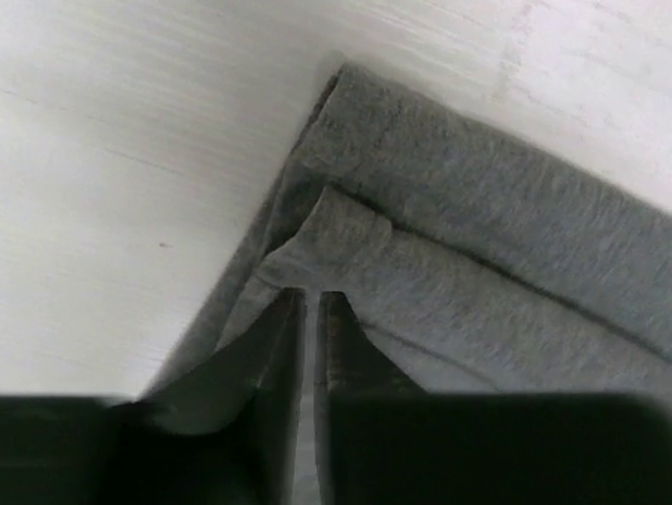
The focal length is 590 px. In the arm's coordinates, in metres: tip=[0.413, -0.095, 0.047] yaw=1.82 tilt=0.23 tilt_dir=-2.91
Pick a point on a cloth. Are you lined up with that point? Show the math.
Cloth: at (495, 268)
Where the gripper would land: (313, 249)
Offset right in the image ≈ 0.054 m
Offset up in the image ≈ -0.011 m
Image right, in the arm's axes = (cos(yaw), sin(yaw)) = (cos(1.82), sin(1.82)) = (-0.247, 0.969)
Image up, in the arm's axes = (-sin(yaw), cos(yaw)) = (-0.969, -0.247)
Move = offset right × image right + offset up × image up = 0.054 × (-0.247, 0.969) + (-0.011) × (-0.969, -0.247) = (-0.003, 0.055) m
New position = tip + move = (0.413, -0.095) + (-0.003, 0.055) = (0.410, -0.040) m
Distance to move = √((-0.003)² + 0.055²) = 0.055 m
Lined up (within 0.02 m)? 0.055 ≥ 0.02, so no
